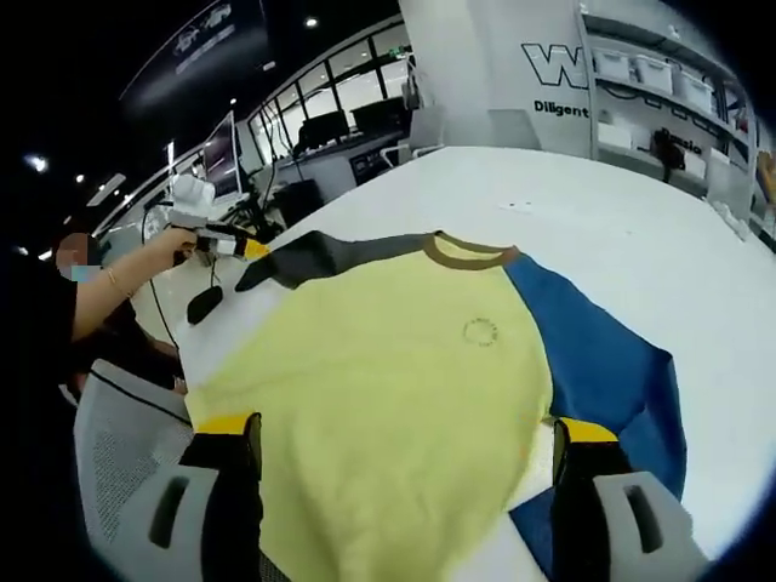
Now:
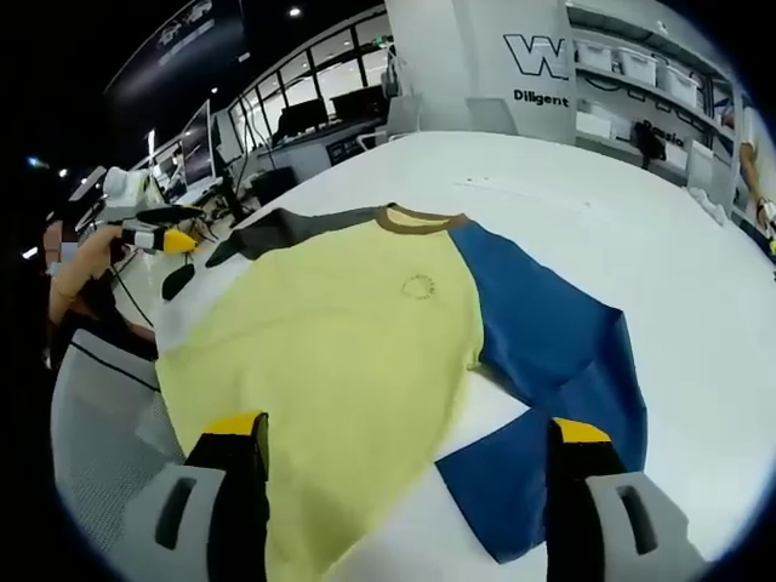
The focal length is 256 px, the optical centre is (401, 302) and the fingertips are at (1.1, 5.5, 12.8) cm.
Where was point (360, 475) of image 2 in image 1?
[433, 530]
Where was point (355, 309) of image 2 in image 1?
[416, 355]
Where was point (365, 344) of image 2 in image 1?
[430, 396]
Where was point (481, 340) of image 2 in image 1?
[551, 392]
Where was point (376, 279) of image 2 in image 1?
[434, 321]
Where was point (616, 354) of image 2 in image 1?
[664, 397]
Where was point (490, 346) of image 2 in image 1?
[559, 398]
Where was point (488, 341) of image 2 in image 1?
[557, 393]
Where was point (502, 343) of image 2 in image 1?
[569, 395]
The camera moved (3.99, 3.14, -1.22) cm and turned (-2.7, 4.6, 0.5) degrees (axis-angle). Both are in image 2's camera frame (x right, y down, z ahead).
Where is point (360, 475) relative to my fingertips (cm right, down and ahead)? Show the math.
Match in image 1: (433, 530)
Lens distortion: too large to triangulate
Depth by eye ~ 13.8 cm
Right of the camera ~ -2.6 cm
Down from the camera ~ 11.3 cm
Offset = (right, down, depth) - fingertips = (-2.6, 11.3, 13.8) - (1.1, 5.5, 12.8) = (-3.7, 5.8, 1.0) cm
Is that point where the fingertips would close? no
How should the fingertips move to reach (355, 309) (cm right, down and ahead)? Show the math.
Match in image 1: (416, 355)
Lens distortion: small
With the camera's turn undone = (416, 355) rotated by (2.7, -4.6, -0.5) degrees = (396, 342)
Shift in x = 396 - 355 = 41 px
Pixels from centre = 396 - 401 = -5 px
Depth = (focal length * move right - pixels from centre * move ahead) / shift = (256 * 3.99 - (-5) * (-1.22)) / 41 = (1021.44 - 6.1) / 41 = 1015.34 / 41 = 24.8 cm
Right of the camera = (x - centre x) * depth / focal length = (355 - 401) * 24.8 / 256 = -4.5 cm
Down from the camera = (y - centre y) * depth / focal length = (309 - 302) * 24.8 / 256 = 0.7 cm
Offset = (right, down, depth) - fingertips = (-4.5, 0.7, 24.8) - (1.1, 5.5, 12.8) = (-5.6, -4.8, 12.0) cm
Is that point where the fingertips would close? no
